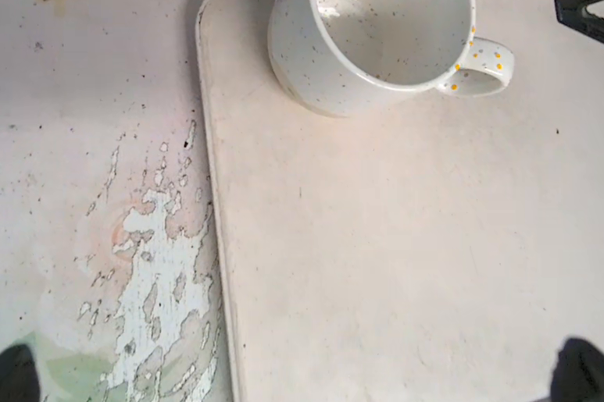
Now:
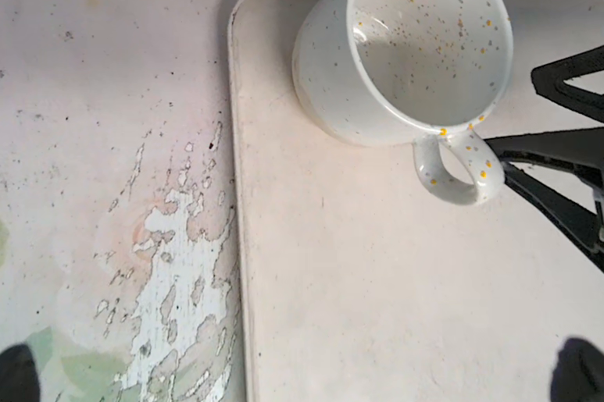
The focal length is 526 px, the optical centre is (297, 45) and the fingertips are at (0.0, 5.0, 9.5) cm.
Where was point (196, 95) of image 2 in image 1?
[168, 96]
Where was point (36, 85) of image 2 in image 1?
[8, 96]
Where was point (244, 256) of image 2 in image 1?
[224, 250]
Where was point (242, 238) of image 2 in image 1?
[220, 232]
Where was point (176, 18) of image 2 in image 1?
[145, 21]
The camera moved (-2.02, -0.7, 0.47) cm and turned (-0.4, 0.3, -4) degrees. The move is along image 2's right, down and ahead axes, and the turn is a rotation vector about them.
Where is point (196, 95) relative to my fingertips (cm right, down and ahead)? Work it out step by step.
In image 1: (168, 96)
Lens distortion: small
Without the rotation = (168, 96) rotated by (0.4, -0.3, 4) degrees = (162, 83)
Parallax in x = 162 - 196 = -34 px
Pixels from centre = 162 - 297 = -135 px
Depth = (focal length × move right - pixels from centre × move ahead) / parallax = (526 × (-2.02) - (-135) × 0.47) / (-34) = (-1062.52 - (-63.45)) / (-34) = -999.07 / (-34) = 29.4 cm
Right of the camera ≈ -5.6 cm
Down from the camera ≈ 2.6 cm
From the fingertips = (right, down, depth) - fingertips = (-5.6, 2.6, 29.4) - (0.0, 5.0, 9.5) = (-5.6, -2.4, 19.9) cm
Between the fingers? no
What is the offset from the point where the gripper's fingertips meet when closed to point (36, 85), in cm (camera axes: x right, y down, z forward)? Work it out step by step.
In image 1: (8, 96)
Lens distortion: small
Without the rotation = (8, 96) rotated by (0.4, -0.3, 4) degrees = (2, 72)
Parallax in x = 2 - 36 = -34 px
Pixels from centre = 2 - 297 = -295 px
Depth = (focal length × move right - pixels from centre × move ahead) / parallax = (526 × (-2.02) - (-295) × 0.47) / (-34) = (-1062.52 - (-138.65)) / (-34) = -923.87 / (-34) = 27.2 cm
Right of the camera ≈ -13.4 cm
Down from the camera ≈ 1.9 cm
From the fingertips = (right, down, depth) - fingertips = (-13.4, 1.9, 27.2) - (0.0, 5.0, 9.5) = (-13.4, -3.1, 17.7) cm
Between the fingers? no
